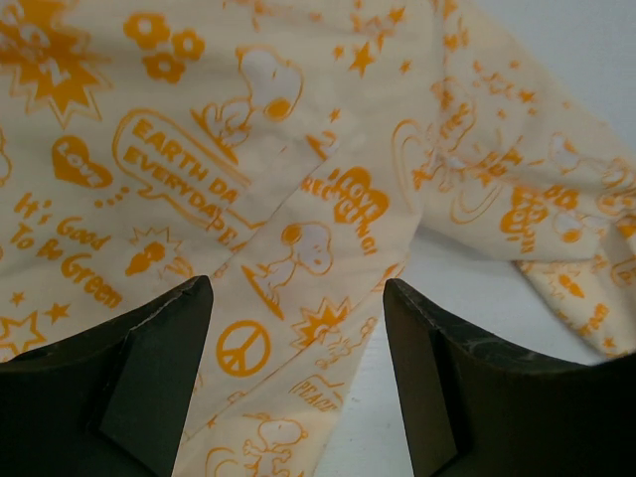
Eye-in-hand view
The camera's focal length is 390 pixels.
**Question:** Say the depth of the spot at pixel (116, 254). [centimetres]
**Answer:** 20.1

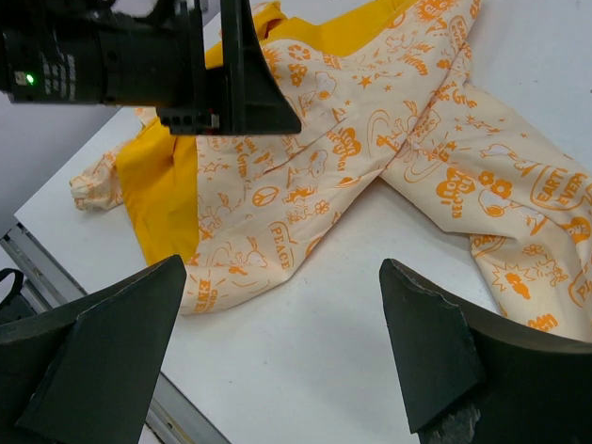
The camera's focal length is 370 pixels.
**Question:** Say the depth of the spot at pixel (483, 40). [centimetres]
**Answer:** 47.0

